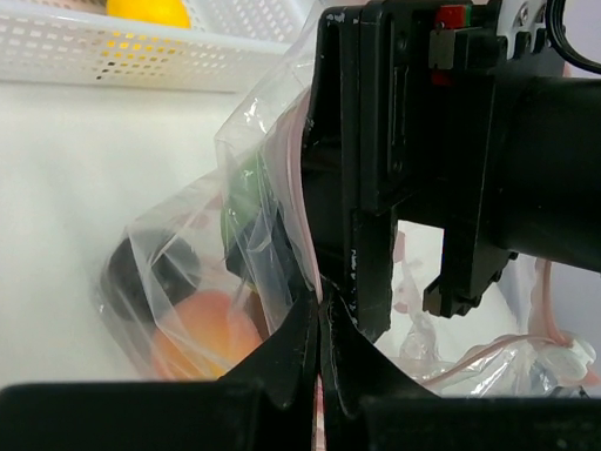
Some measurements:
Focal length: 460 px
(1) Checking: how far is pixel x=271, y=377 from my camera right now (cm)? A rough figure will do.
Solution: Its depth is about 8 centimetres.
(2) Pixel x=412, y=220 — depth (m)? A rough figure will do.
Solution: 0.15 metres from the camera.
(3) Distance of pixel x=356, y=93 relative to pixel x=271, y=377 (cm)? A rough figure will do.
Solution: It comes to 7 centimetres.
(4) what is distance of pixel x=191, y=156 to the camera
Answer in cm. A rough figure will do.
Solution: I'd estimate 45 centimetres.
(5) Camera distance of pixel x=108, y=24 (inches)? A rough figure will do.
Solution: I'd estimate 13 inches.
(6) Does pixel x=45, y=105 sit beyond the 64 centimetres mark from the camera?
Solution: No.
